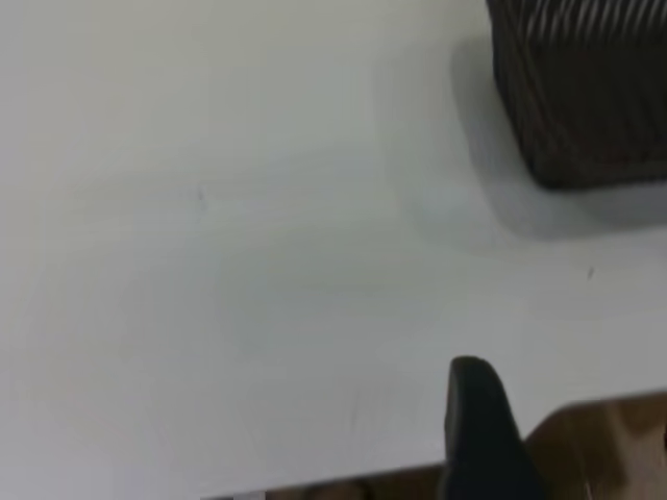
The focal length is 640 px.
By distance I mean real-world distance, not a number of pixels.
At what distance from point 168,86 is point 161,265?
0.161m

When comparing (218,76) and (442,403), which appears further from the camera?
(218,76)

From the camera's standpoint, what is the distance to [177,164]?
1.634ft

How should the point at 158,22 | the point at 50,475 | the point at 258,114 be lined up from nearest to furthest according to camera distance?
the point at 50,475
the point at 258,114
the point at 158,22

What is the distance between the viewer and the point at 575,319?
441 millimetres

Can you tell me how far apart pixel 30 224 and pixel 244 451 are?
0.771 feet

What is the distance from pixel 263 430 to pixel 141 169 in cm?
22.4

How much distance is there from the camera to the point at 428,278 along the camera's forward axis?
455mm

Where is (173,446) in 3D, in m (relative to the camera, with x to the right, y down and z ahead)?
(-0.107, 0.121, 0.411)

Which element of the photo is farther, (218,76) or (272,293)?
(218,76)

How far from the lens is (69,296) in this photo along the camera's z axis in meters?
0.454

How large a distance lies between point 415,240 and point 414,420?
13.0 centimetres

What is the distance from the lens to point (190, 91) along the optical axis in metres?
0.527

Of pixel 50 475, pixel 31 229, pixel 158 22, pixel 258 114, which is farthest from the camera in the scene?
pixel 158 22

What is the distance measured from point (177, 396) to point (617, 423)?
0.285 metres

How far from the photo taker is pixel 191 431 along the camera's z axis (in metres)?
0.414

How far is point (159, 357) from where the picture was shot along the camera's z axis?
43.4 cm

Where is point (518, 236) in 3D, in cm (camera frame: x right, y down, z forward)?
(13.0, -1.5, 46.8)

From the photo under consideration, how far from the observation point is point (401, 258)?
46.2 cm

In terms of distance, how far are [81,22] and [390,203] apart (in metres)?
0.318

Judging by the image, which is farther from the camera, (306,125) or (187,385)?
(306,125)

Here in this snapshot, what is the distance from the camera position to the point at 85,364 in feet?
1.424

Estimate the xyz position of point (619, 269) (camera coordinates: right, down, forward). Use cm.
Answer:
(19.7, 0.8, 45.6)
